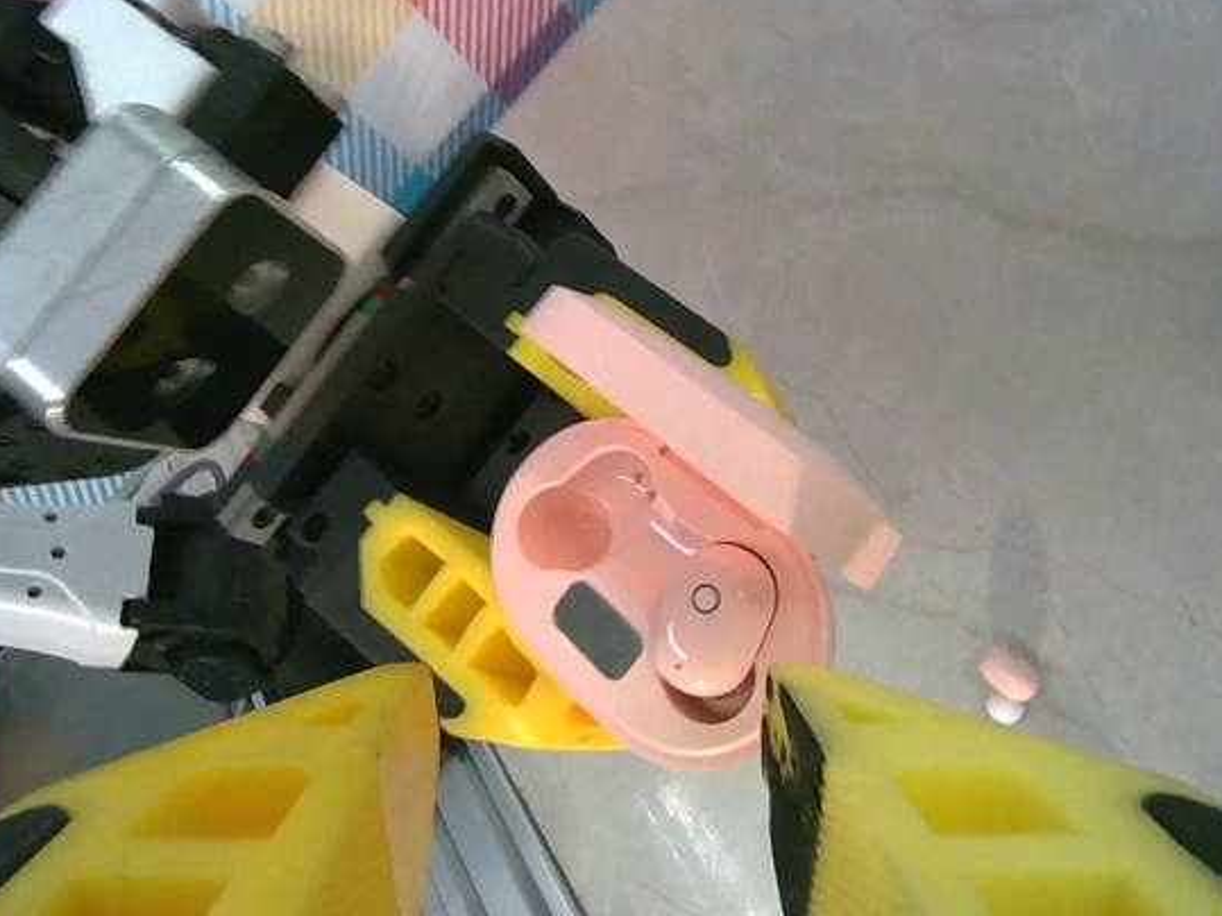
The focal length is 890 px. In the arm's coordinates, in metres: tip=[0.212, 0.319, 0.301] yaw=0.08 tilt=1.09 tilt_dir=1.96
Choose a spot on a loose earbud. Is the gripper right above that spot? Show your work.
Loose earbud: at (1007, 674)
Going straight down, the gripper lands at: (747, 760)
Error right in the image ≈ 0.009 m
Error up in the image ≈ 0.056 m
Image right, in the arm's axes = (cos(yaw), sin(yaw)) = (cos(0.08), sin(0.08)) = (0.997, 0.080)
Image up, in the arm's axes = (-sin(yaw), cos(yaw)) = (-0.080, 0.997)
Move = error right · image right + error up · image up = 0.009 · (0.997, 0.080) + 0.056 · (-0.080, 0.997) = (0.004, 0.057) m
Goal = tip + move = (0.212, 0.319) + (0.004, 0.057) = (0.216, 0.376) m
Length of the move = √(0.004² + 0.057²) = 0.057 m
Lined up (within 0.02 m)? 0.057 ≥ 0.02, so no
